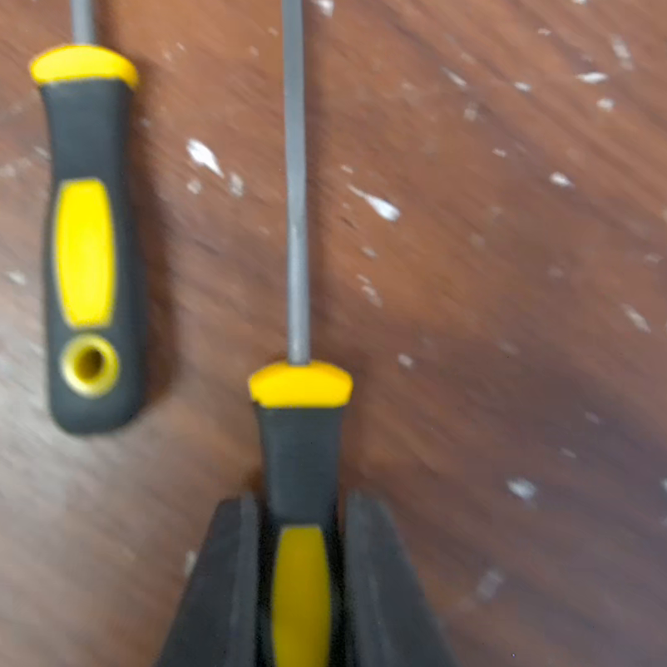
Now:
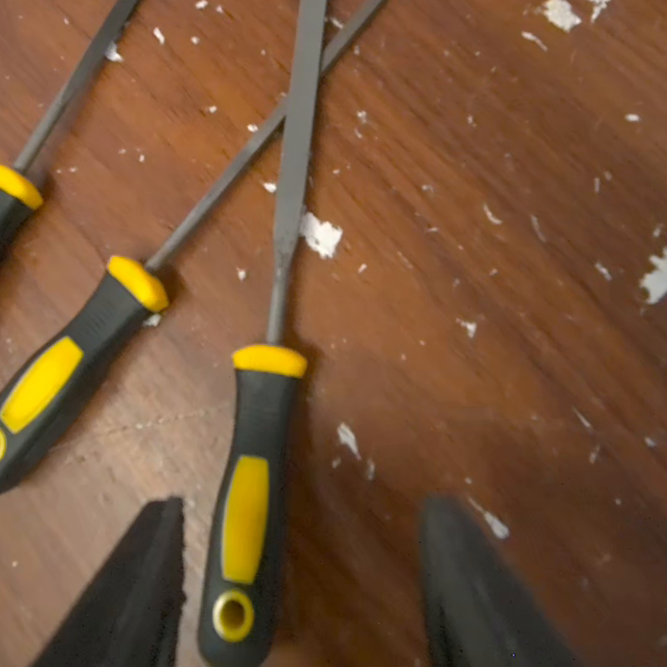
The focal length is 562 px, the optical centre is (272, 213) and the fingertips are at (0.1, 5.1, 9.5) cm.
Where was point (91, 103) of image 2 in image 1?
out of view
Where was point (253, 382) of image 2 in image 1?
[64, 94]
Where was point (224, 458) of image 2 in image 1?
[46, 197]
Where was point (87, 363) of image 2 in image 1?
out of view
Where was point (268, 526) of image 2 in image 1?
[117, 259]
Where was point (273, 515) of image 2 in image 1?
[121, 247]
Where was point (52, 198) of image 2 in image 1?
out of view
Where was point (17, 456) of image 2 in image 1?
out of view
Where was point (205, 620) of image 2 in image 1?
[55, 379]
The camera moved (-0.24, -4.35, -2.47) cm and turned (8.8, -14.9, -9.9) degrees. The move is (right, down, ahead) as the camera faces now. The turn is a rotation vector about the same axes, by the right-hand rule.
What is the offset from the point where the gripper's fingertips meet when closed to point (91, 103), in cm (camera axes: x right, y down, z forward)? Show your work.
Match in image 1: out of view, so can't triangulate
Depth by eye ≈ 17.3 cm
Right of the camera ≈ -5.6 cm
Down from the camera ≈ -3.2 cm
From the fingertips = (right, down, depth) - fingertips = (-5.6, -3.2, 17.3) - (0.1, 5.1, 9.5) = (-5.7, -8.3, 7.8) cm
Between the fingers? no
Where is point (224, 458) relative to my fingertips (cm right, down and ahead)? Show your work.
Match in image 1: (46, 197)
Lens distortion: small, but non-square pixels can throw off triangulation
Depth by eye ≈ 13.7 cm
Right of the camera ≈ -1.2 cm
Down from the camera ≈ 5.6 cm
From the fingertips = (right, down, depth) - fingertips = (-1.2, 5.6, 13.7) - (0.1, 5.1, 9.5) = (-1.3, 0.5, 4.2) cm
Between the fingers? no
